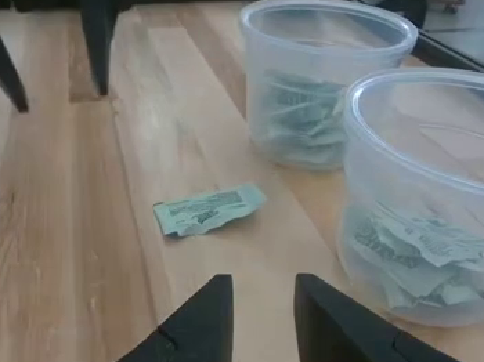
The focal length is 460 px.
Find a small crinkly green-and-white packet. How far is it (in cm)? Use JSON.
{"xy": [194, 216], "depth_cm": 26.0}
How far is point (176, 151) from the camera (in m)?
0.320
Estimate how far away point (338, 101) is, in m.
0.263
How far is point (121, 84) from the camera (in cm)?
40.3
